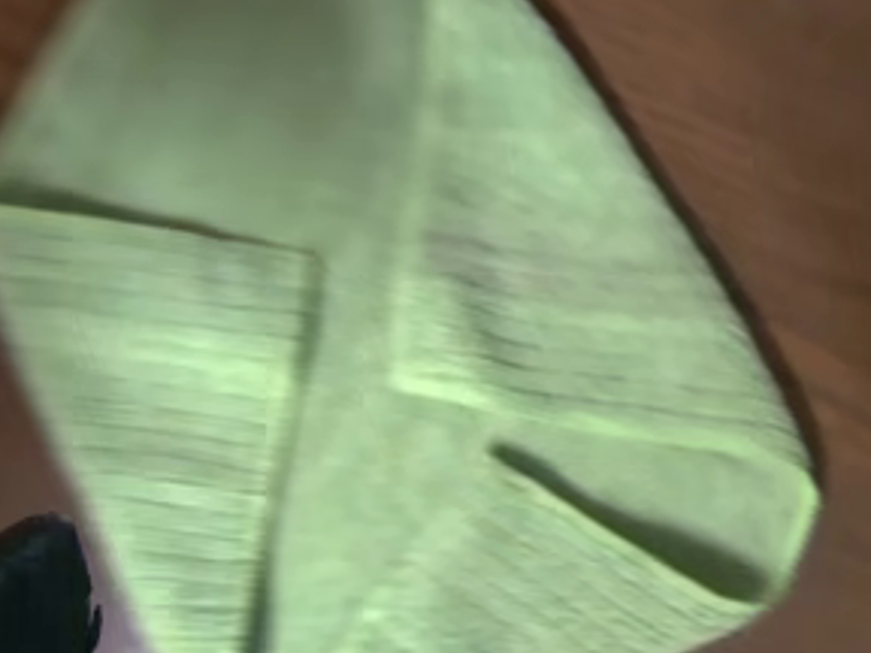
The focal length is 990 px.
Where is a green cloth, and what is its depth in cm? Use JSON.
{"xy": [385, 358], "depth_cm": 32.4}
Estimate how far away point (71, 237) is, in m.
0.34
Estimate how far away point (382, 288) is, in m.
0.33
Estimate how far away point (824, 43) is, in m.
0.34
